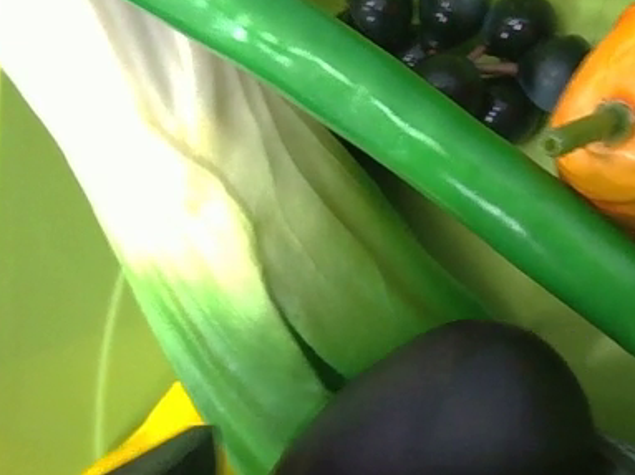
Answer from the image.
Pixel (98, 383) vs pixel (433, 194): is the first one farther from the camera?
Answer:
Yes.
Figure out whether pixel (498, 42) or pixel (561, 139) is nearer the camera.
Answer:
Pixel (561, 139).
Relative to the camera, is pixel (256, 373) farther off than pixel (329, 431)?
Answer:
Yes.
